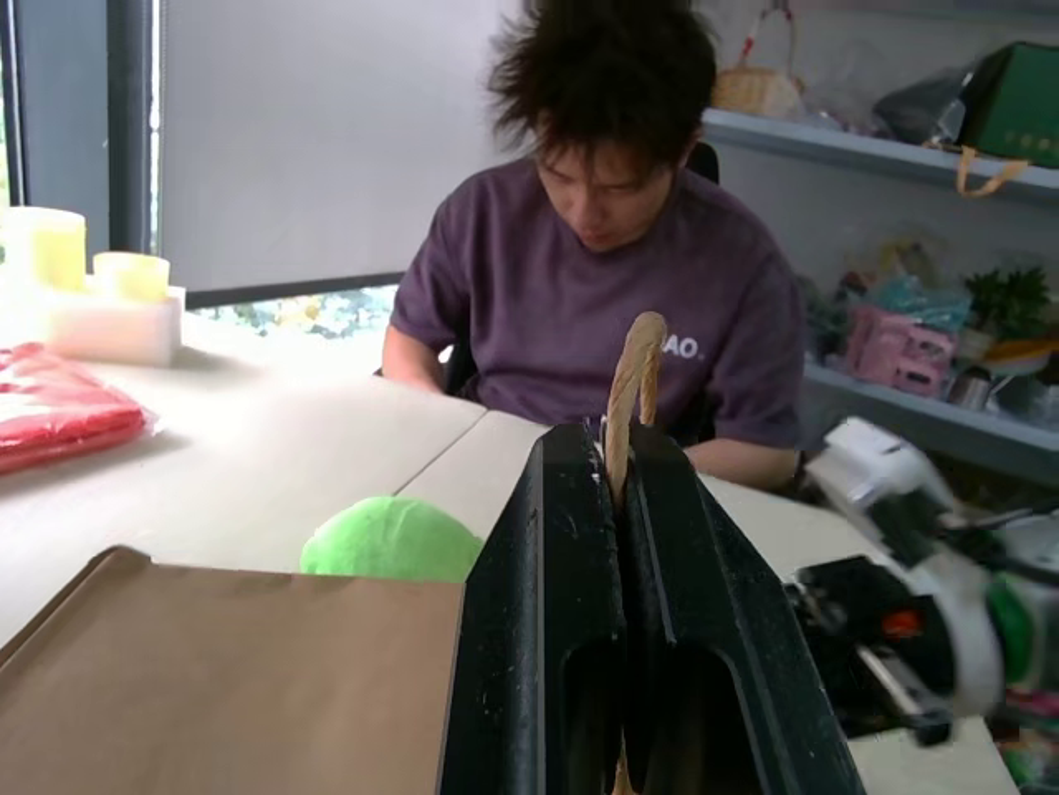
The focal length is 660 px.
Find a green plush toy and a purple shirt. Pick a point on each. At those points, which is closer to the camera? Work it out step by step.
Green plush toy: at (388, 537), depth ≈ 33.3 cm
Purple shirt: at (502, 272), depth ≈ 85.7 cm
Comparison: 33.3 < 85.7
Closer to the camera: green plush toy
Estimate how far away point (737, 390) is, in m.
0.814
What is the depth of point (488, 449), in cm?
59.6
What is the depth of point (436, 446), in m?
0.574
